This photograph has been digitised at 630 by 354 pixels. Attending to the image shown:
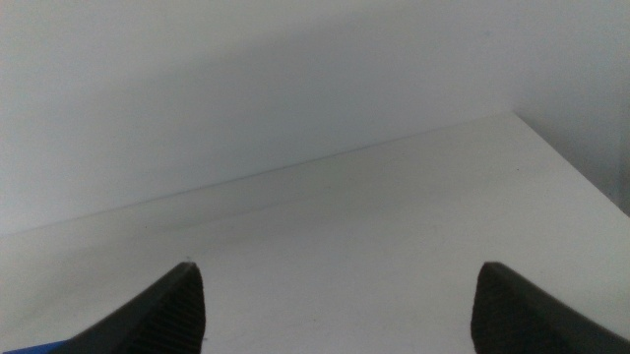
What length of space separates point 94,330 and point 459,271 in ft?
1.13

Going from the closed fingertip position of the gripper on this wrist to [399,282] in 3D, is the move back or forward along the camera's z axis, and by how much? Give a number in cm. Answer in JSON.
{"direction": "forward", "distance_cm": 26.9}

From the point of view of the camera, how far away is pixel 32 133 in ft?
2.15

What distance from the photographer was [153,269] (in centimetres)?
52.4

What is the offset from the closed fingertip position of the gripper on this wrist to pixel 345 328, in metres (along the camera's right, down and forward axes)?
(0.017, 0.091, 0.239)

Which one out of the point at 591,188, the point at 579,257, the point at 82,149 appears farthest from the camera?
the point at 82,149

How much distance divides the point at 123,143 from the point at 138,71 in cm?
11.7

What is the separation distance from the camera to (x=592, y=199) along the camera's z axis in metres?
0.42

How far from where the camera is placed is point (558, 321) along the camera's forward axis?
0.09 metres

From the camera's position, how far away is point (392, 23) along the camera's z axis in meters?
0.57

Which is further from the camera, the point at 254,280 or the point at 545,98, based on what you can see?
the point at 545,98

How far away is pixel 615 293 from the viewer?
31.7cm

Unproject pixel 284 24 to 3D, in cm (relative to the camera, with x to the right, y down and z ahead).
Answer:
(-3.9, -19.6, 57.4)

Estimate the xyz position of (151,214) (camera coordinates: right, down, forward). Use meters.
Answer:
(-0.239, 0.057, 0.652)

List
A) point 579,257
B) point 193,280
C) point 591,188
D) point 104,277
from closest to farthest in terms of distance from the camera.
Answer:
point 193,280 < point 579,257 < point 591,188 < point 104,277

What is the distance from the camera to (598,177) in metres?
0.68

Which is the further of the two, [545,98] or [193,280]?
[545,98]

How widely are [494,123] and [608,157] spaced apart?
0.657 feet

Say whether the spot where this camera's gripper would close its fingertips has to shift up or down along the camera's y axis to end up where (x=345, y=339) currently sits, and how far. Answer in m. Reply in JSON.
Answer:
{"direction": "down", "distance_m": 0.096}

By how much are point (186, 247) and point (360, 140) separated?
286mm

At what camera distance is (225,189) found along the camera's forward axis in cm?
66.1

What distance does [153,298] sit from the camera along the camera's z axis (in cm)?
9.4

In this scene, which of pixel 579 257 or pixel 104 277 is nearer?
pixel 579 257

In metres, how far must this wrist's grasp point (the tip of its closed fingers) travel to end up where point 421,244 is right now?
0.32

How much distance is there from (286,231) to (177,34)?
0.30 m

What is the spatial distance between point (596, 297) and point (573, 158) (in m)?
0.41

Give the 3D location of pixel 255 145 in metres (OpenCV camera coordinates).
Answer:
(-0.089, -0.046, 0.664)
